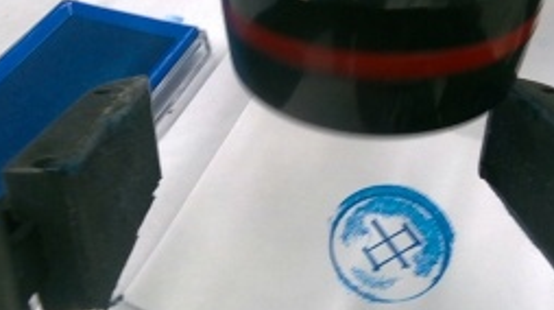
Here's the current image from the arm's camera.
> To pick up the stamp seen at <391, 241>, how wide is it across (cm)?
4.1 cm
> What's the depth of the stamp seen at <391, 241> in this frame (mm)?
161 mm
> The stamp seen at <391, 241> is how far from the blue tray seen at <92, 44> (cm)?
16.4 cm
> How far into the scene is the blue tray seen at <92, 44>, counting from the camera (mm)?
224 mm
